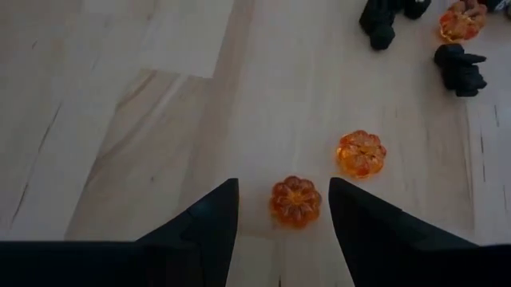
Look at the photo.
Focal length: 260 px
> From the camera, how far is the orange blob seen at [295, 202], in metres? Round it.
Approx. 0.12 metres
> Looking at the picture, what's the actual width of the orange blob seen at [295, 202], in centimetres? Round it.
Approx. 2 centimetres
